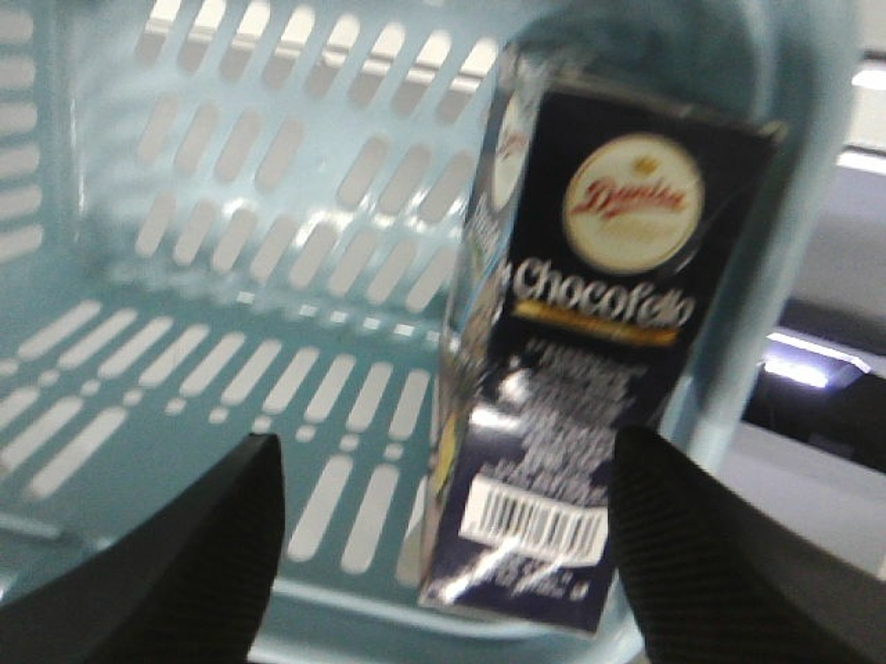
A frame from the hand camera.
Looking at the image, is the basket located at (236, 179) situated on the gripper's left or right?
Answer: Left
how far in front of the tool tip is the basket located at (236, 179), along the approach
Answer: 183 millimeters
